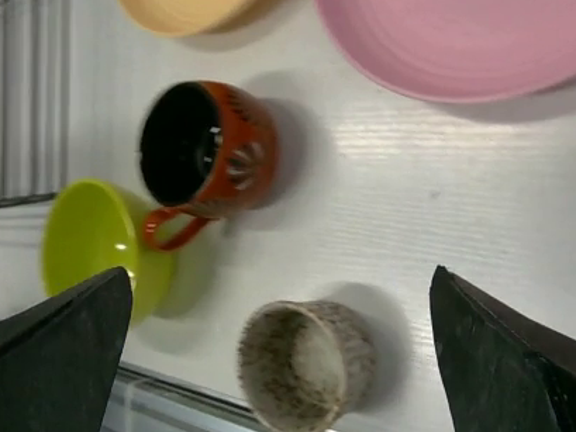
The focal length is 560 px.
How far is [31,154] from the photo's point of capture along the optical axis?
1.742 ft

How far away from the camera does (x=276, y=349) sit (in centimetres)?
32.9

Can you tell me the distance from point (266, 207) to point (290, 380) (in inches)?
4.23

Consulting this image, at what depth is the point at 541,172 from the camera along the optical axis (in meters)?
0.253

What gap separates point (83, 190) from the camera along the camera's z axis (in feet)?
1.270

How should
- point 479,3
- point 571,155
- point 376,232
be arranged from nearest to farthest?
1. point 571,155
2. point 479,3
3. point 376,232

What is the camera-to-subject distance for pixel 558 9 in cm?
24.5

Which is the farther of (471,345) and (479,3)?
(479,3)

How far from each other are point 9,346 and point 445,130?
0.239m

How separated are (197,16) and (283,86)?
0.097 m

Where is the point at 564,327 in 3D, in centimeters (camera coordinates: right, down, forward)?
(12.5, 5.0, 24.6)

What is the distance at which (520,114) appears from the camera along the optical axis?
0.260m

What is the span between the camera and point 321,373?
31.8cm

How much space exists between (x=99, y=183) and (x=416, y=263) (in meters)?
0.212

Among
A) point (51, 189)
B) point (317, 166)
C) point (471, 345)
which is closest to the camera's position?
point (471, 345)

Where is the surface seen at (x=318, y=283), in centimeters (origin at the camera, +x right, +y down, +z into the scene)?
(1.8, 4.0, 32.8)

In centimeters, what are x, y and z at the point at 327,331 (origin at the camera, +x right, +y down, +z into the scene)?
(2.0, 5.8, 27.8)

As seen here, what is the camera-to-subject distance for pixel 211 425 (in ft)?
1.240

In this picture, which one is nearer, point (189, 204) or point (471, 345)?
point (471, 345)

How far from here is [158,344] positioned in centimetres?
41.6

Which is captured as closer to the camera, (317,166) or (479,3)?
(479,3)

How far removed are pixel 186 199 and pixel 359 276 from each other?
0.115 metres

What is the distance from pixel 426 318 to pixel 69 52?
1.295 ft
